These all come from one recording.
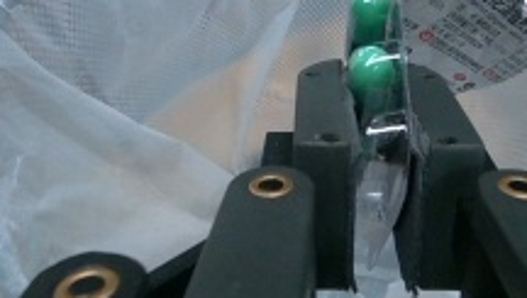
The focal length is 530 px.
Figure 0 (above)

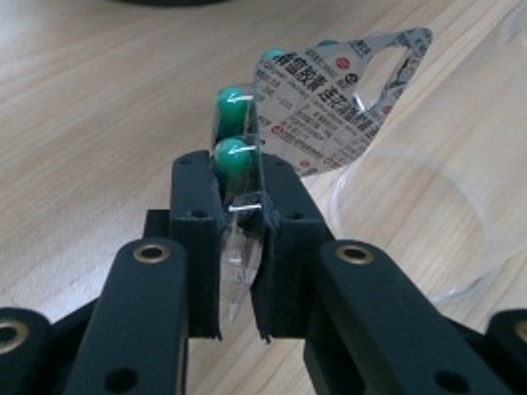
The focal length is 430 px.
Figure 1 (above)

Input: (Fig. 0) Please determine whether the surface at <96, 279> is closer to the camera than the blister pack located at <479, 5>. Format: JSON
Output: {"estimate": true}
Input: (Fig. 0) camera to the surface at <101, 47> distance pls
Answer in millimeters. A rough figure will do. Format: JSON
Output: {"estimate_mm": 242}
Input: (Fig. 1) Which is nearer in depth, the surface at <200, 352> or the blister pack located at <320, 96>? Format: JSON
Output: {"estimate": "blister pack located at <320, 96>"}
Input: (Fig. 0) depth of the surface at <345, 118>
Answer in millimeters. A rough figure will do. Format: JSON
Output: {"estimate_mm": 92}
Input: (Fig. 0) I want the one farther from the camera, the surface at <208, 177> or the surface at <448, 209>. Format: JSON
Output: {"estimate": "surface at <208, 177>"}
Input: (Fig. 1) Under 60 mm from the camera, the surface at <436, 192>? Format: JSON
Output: {"estimate": false}
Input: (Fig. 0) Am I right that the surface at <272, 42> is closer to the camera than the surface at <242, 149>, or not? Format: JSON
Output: {"estimate": true}
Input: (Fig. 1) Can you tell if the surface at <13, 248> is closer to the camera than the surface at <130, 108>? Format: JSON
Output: {"estimate": true}
